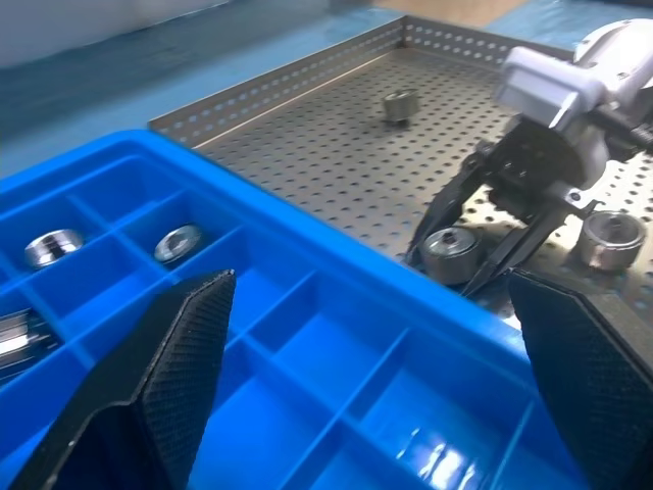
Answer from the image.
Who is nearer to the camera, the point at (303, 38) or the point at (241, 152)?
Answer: The point at (241, 152)
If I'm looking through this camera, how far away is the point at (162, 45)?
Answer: 58.1 cm
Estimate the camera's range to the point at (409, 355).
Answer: 18.8 cm
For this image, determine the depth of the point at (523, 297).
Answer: 9.4 cm
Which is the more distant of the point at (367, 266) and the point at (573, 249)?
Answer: The point at (573, 249)
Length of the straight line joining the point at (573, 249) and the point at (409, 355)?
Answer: 15.9 cm
